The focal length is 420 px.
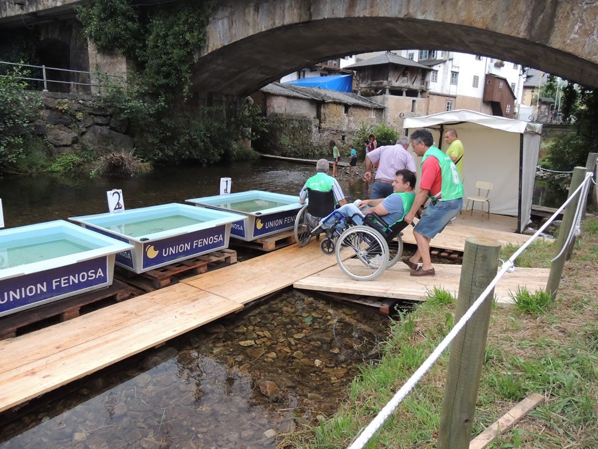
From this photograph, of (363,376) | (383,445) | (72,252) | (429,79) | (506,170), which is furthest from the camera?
(429,79)

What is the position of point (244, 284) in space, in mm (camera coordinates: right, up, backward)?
(-661, -727, -5082)

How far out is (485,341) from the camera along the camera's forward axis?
65.4 inches

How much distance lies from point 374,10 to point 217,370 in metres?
8.98

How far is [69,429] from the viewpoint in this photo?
2.89 meters

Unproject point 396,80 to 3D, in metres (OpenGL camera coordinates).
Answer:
(7.43, 10.93, -31.62)

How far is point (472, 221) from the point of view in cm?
865

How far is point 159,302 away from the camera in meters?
4.46

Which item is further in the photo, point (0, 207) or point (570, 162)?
point (570, 162)

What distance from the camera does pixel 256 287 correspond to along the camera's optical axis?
16.4 feet

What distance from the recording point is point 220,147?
17672mm

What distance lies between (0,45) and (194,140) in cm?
1173

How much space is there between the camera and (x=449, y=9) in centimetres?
858

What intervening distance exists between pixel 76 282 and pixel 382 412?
3.84 metres

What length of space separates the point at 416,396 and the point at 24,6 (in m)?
19.0

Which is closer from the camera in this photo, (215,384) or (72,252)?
(215,384)

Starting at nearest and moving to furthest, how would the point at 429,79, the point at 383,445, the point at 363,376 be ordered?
the point at 383,445, the point at 363,376, the point at 429,79

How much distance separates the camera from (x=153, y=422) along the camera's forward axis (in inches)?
117

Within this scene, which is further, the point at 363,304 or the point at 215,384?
the point at 363,304

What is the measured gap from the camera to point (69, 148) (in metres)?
13.3

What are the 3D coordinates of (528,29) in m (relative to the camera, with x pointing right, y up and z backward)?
(4.34, 3.68, -7.87)

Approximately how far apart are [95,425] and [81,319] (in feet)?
4.52

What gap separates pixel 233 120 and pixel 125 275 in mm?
15093
